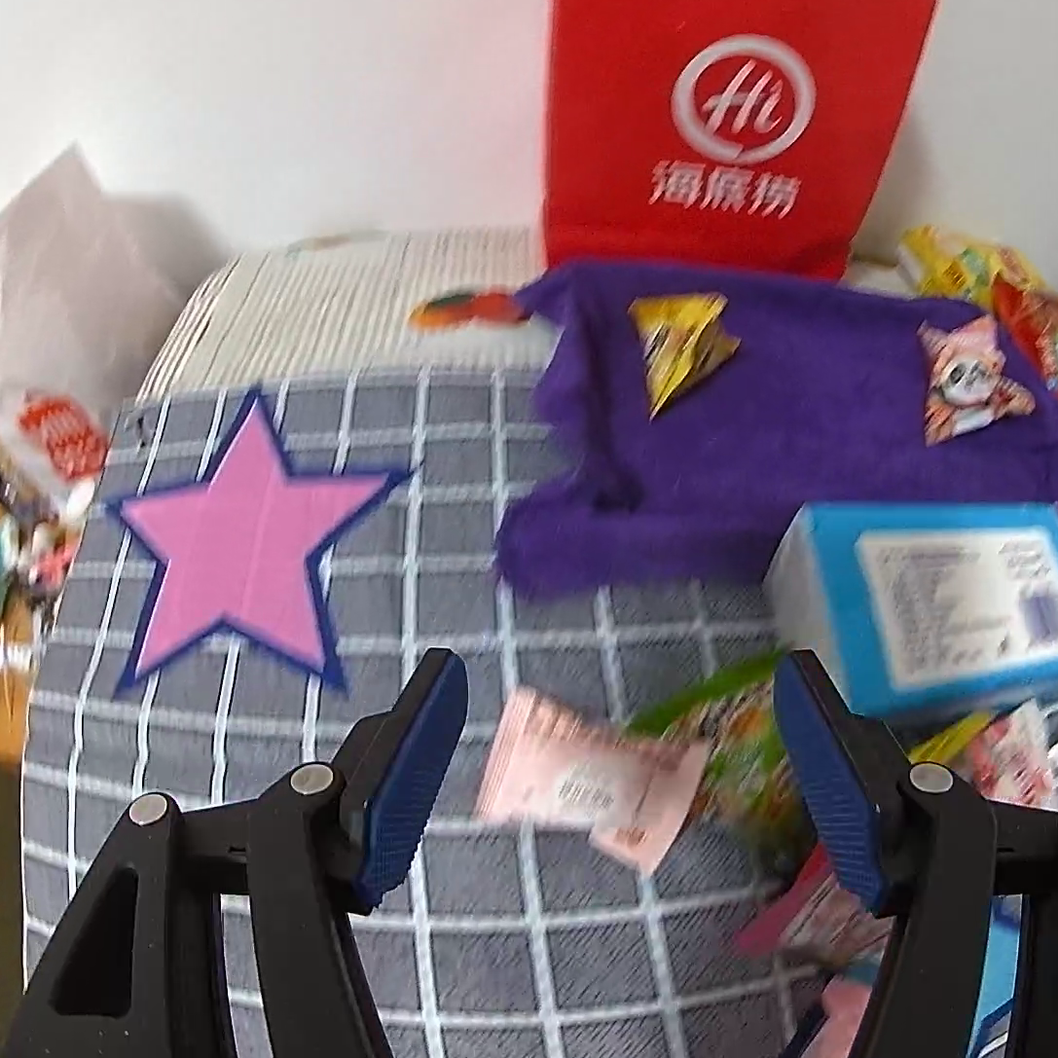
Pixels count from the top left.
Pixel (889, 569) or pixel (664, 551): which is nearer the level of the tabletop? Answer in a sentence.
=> Pixel (664, 551) is lower.
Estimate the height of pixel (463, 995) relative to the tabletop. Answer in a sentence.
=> It's 0.0 in up.
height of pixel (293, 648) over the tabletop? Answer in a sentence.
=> It's 0.0 in up.
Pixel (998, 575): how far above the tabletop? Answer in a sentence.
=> It's 2.3 in up.
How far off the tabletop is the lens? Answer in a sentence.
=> It's 9.1 in up.
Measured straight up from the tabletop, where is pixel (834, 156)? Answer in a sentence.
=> It's 4.9 in up.
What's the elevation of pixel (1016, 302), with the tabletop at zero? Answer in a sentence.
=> It's 2.2 in up.
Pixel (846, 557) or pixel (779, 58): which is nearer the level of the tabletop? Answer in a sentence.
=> It's pixel (846, 557).
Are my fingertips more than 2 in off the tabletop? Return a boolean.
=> true
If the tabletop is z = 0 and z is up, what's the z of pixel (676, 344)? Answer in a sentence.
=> It's 1.4 in up.
